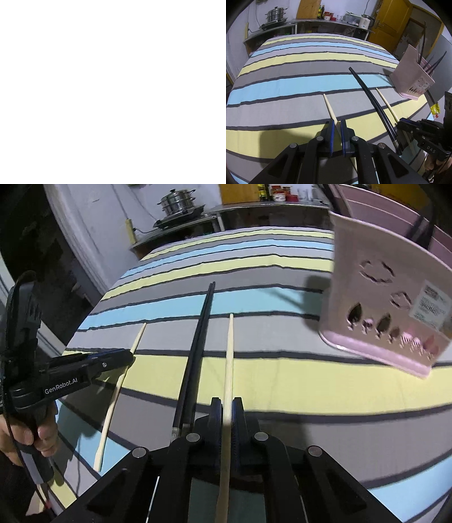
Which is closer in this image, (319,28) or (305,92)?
(305,92)

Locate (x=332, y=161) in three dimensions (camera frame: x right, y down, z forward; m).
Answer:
(-0.007, 0.085, 0.097)

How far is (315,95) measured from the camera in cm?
14.8

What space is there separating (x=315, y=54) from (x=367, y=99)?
186mm

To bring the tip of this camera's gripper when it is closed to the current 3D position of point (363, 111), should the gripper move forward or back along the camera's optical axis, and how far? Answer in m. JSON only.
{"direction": "forward", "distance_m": 0.022}

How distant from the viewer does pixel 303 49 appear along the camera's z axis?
9.09 inches

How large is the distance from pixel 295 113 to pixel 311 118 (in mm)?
26

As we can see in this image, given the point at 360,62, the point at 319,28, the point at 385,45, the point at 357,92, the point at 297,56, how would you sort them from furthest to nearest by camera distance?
the point at 385,45 > the point at 319,28 > the point at 360,62 > the point at 297,56 > the point at 357,92

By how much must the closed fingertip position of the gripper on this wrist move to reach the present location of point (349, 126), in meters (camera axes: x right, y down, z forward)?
(0.018, 0.009, 0.000)

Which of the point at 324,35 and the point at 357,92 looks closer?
the point at 357,92

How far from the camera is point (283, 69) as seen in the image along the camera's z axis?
0.545ft

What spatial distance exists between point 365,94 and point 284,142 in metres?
0.171

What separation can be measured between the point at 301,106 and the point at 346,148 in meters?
0.096

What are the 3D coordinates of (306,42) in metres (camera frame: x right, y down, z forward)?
(-0.120, -0.210, 0.262)

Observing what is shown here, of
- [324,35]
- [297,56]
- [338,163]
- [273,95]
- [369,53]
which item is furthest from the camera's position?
[324,35]

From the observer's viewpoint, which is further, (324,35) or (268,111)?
(324,35)

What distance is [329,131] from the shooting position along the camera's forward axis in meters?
0.091

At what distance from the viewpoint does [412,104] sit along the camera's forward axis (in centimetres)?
20.7

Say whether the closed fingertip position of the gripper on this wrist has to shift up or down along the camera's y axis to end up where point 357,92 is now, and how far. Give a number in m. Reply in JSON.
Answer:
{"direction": "up", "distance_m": 0.048}

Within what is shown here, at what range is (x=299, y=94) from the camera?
5.59 inches

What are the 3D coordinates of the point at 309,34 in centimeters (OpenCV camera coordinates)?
(-14.9, -33.9, 34.3)

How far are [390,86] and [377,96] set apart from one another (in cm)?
8.4

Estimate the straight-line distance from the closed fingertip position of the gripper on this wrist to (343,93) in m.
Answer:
0.058

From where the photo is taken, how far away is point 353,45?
1.092 feet

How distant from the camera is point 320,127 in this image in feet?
0.395

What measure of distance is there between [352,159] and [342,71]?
0.604 ft

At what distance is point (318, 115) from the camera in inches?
5.12
